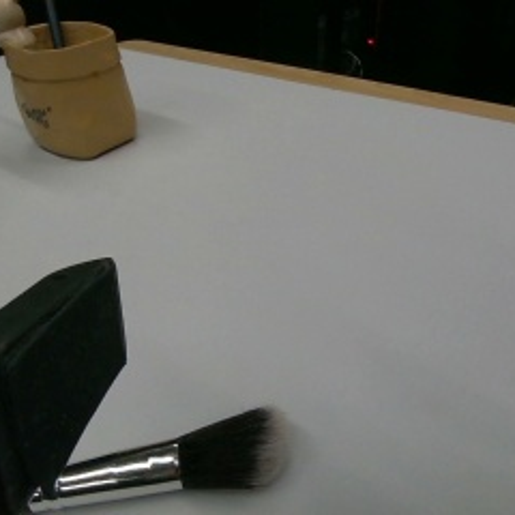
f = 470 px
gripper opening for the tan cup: 7.5cm.
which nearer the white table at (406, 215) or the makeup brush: The makeup brush.
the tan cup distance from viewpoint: 30.8cm.
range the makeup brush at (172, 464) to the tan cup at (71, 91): 26.3cm.
